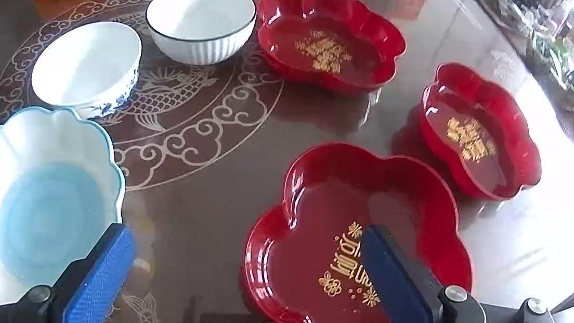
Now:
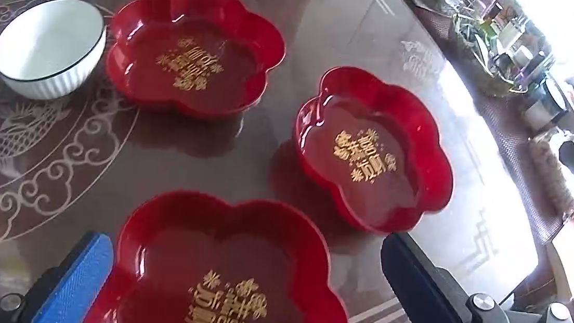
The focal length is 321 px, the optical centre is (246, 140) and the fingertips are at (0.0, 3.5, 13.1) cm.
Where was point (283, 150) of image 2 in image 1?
[400, 134]
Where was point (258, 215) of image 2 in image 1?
[401, 171]
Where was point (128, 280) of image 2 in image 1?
[282, 223]
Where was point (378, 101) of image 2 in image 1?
[479, 95]
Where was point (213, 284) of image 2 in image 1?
[356, 234]
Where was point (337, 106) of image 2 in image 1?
[447, 96]
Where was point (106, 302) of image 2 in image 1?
[259, 244]
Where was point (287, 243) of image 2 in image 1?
[421, 202]
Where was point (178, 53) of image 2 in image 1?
[312, 41]
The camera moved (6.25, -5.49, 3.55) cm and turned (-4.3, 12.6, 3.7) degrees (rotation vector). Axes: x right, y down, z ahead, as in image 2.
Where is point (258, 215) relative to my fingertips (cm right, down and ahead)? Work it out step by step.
Same point in image 1: (401, 171)
Lens distortion: large, but it has little effect on this depth
Without the rotation = (401, 171) rotated by (4.3, -12.6, -3.7) degrees = (322, 138)
Disparity in y = 138 − 215 = -77 px
Pixels from centre = 138 − 140 = -2 px
Depth = (focal length × move down − pixels from centre × move ahead) ÷ disparity = (321 × (-5.49) − (-2) × 3.55) ÷ (-77) = (-1762.29 − (-7.1)) ÷ (-77) = -1755.19 ÷ (-77) = 22.8 cm
Right of the camera = (x − centre x) × depth ÷ focal length = (258 − 246) × 22.8 ÷ 321 = 0.9 cm
Down from the camera = (y − centre y) × depth ÷ focal length = (215 − 140) × 22.8 ÷ 321 = 5.3 cm
Offset = (right, down, depth) − fingertips = (0.9, 5.3, 22.8) − (0.0, 3.5, 13.1) = (0.9, 1.8, 9.7) cm
If I closed now, would that point be between the fingertips? no
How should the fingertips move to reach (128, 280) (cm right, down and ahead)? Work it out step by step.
Same point in image 1: (282, 223)
Lens distortion: too large to triangulate
Depth ≈ 20.1 cm
Right of the camera ≈ -8.3 cm
Down from the camera ≈ 9.8 cm
Offset = (right, down, depth) − fingertips = (-8.3, 9.8, 20.1) − (0.0, 3.5, 13.1) = (-8.3, 6.3, 7.0) cm
If I closed now, would that point be between the fingertips? no
